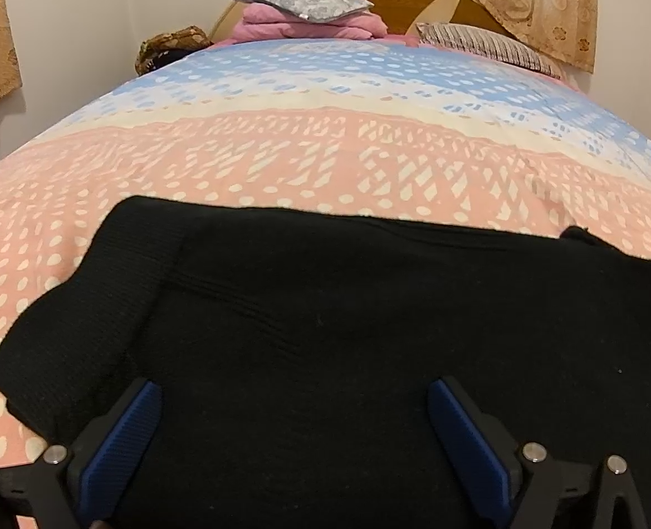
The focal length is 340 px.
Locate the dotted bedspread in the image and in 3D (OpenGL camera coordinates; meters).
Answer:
(23, 297), at (-0.173, -0.016, -0.140)

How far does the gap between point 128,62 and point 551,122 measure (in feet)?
6.451

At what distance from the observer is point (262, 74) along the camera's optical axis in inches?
19.77

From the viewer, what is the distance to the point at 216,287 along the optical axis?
0.411 feet

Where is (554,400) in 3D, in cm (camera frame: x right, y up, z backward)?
(8.4, -4.6, -9.5)

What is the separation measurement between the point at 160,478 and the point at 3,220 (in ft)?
0.933

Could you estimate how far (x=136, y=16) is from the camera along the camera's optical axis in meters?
1.357

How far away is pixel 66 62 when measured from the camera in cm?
101.6

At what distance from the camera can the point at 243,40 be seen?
1081 mm

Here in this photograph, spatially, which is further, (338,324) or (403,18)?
(403,18)

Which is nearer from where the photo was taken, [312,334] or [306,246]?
[312,334]

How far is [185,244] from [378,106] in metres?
0.298

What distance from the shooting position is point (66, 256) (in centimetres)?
15.4

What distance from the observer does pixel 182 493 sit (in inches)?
2.78

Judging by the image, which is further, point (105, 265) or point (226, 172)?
point (226, 172)

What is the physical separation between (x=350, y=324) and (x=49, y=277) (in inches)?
6.24

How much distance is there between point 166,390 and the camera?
97 mm

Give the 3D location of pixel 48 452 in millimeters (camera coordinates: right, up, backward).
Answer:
(-66, -45, -53)
